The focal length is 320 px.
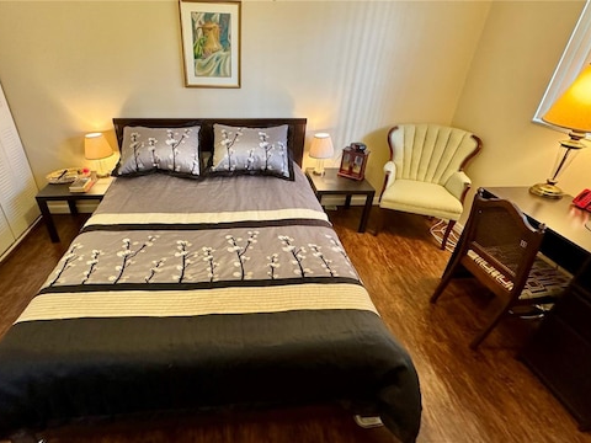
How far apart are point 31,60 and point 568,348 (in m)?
3.62

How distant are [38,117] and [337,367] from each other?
2785mm

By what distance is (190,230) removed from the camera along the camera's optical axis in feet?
5.44

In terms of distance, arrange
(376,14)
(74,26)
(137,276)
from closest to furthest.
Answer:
1. (137,276)
2. (74,26)
3. (376,14)

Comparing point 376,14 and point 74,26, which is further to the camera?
point 376,14

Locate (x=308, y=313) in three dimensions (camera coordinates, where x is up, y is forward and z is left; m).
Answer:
(-0.35, 1.25, -0.04)

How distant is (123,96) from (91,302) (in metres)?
1.86

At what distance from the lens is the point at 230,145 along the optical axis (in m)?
2.33

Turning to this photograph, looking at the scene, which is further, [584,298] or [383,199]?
[383,199]

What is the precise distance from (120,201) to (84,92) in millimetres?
1099

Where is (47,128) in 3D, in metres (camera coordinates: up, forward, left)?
(0.75, 2.34, 1.99)

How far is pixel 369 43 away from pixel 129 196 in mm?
2137

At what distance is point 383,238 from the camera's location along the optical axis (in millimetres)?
2809

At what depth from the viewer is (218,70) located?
2413 mm

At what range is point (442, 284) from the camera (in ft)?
7.01

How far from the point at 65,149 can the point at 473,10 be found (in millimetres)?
3391

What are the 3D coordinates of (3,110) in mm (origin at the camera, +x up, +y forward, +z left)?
(831, 2132, 2181)

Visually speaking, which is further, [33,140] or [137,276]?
[33,140]

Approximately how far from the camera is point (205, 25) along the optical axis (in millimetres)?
2244

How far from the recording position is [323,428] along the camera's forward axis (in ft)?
4.62

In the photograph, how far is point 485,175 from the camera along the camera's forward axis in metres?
2.75

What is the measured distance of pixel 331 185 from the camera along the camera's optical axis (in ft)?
8.72

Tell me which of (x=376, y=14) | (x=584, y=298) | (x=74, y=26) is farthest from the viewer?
(x=376, y=14)
